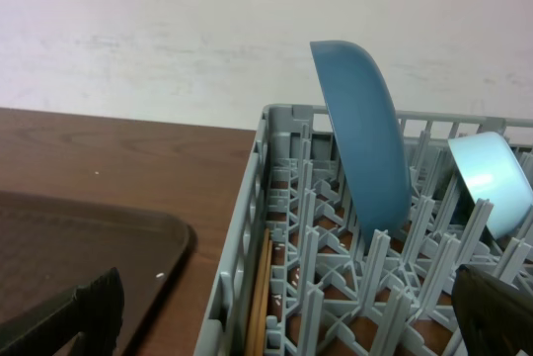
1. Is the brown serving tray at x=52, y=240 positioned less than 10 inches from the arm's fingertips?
No
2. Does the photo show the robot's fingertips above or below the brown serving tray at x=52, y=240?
Below
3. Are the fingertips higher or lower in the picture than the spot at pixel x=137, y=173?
Lower
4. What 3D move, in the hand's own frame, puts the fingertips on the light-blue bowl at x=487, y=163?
Right: 7.5 inches, down: 1.8 inches and forward: 8.6 inches
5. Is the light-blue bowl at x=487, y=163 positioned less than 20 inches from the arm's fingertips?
Yes
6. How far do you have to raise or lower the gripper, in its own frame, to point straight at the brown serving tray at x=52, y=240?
Down: 5.0 inches
